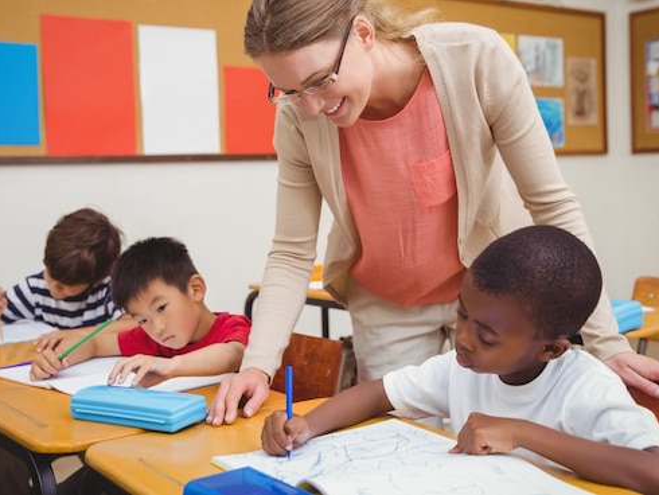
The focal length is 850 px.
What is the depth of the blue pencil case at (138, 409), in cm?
132.9
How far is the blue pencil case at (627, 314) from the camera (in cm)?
233.8
